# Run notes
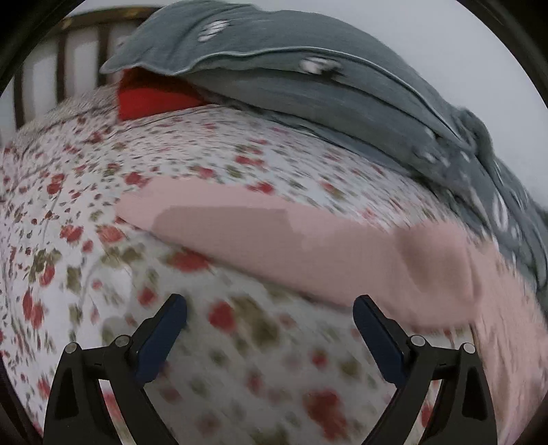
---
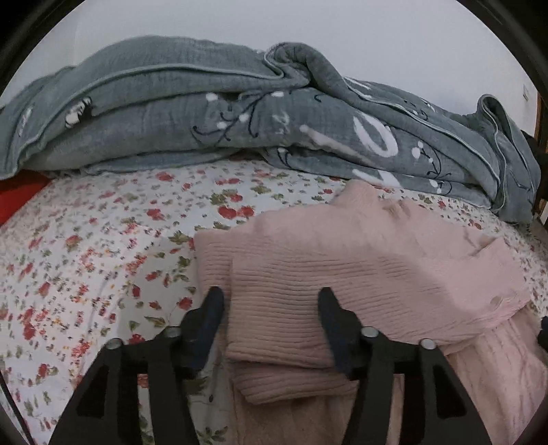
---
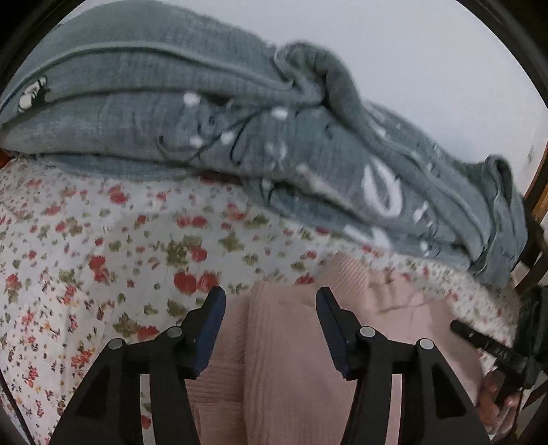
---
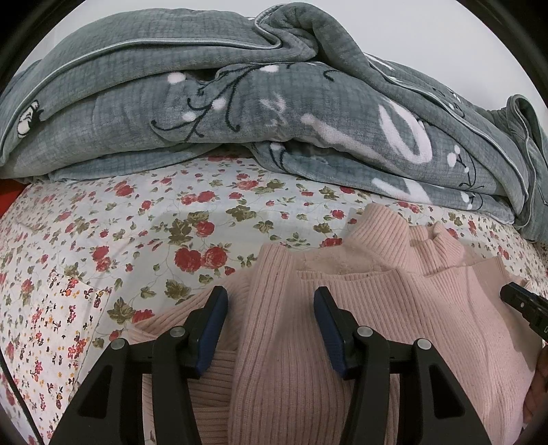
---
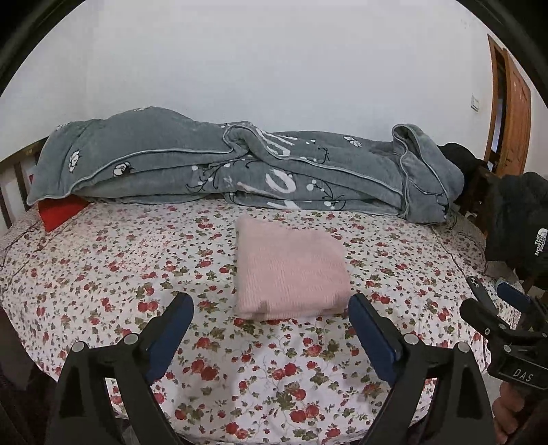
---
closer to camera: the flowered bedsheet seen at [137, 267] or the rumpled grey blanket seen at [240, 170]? the flowered bedsheet
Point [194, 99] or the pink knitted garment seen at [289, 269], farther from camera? point [194, 99]
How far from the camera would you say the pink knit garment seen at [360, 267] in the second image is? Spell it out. one hundred thirty-eight millimetres
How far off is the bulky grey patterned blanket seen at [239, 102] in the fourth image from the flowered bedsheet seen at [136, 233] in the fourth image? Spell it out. one hundred fifty-nine millimetres
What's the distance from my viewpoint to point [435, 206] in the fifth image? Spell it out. five hundred eighty-two millimetres
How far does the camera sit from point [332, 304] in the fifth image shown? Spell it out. two hundred ninety-seven millimetres
